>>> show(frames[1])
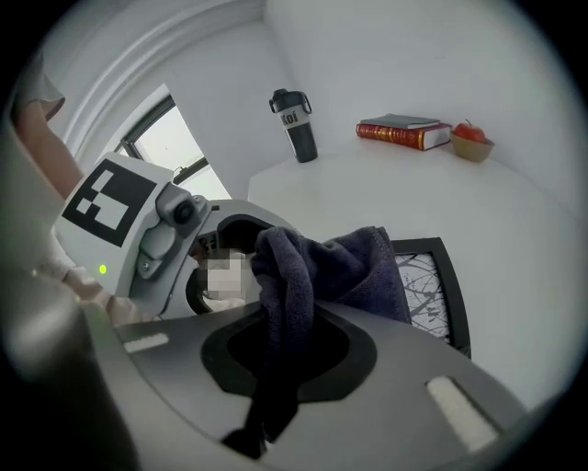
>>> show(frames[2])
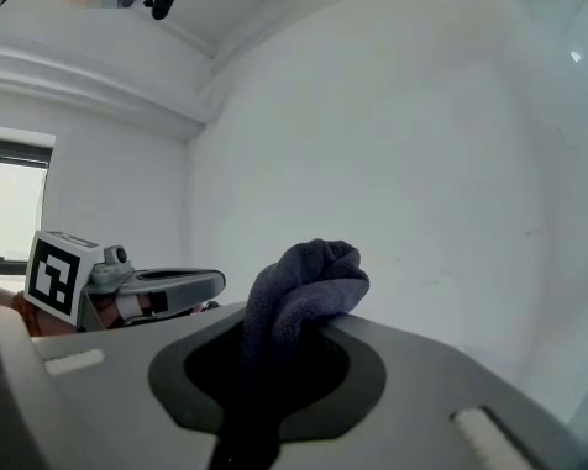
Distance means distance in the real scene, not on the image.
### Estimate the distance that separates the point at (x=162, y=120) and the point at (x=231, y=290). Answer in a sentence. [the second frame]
The Euclidean distance from the point at (x=162, y=120) to the point at (x=231, y=290) measures 141.5 centimetres.

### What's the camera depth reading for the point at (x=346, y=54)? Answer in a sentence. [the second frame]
In camera coordinates, the point at (x=346, y=54) has a depth of 65.9 centimetres.

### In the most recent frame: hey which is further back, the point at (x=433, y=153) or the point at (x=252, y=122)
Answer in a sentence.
When the point at (x=433, y=153) and the point at (x=252, y=122) are compared by camera distance, the farther is the point at (x=252, y=122).

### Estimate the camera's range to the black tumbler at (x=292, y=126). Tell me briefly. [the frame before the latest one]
The depth of the black tumbler at (x=292, y=126) is 33.0 centimetres.

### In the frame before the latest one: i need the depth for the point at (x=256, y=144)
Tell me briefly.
The point at (x=256, y=144) is at a depth of 124.3 centimetres.

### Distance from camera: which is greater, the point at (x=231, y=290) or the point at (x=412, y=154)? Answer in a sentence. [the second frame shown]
Between the point at (x=231, y=290) and the point at (x=412, y=154), the one lying at greater depth is the point at (x=231, y=290).

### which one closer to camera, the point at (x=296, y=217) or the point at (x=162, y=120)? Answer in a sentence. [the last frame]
Of the point at (x=296, y=217) and the point at (x=162, y=120), the one in front from the camera's view is the point at (x=296, y=217).

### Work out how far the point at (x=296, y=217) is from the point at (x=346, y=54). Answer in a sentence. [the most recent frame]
The estimated distance from the point at (x=346, y=54) to the point at (x=296, y=217) is 85.4 centimetres.

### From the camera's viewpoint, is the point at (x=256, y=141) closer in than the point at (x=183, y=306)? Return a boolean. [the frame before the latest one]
False

